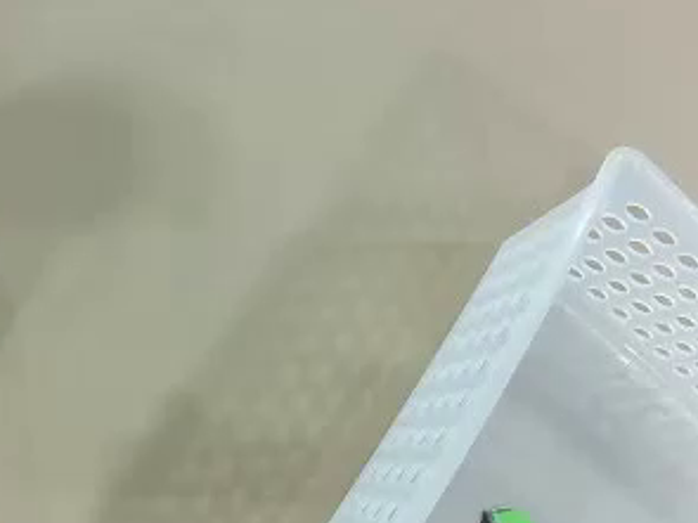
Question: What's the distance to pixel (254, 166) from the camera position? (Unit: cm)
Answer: 27.8 cm

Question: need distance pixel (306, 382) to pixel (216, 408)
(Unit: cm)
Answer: 3.0 cm

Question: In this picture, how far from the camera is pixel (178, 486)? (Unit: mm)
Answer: 252 mm

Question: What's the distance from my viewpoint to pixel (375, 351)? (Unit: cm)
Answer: 28.1 cm

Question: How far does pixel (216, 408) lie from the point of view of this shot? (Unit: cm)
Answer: 26.1 cm

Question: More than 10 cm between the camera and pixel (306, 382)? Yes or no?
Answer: Yes

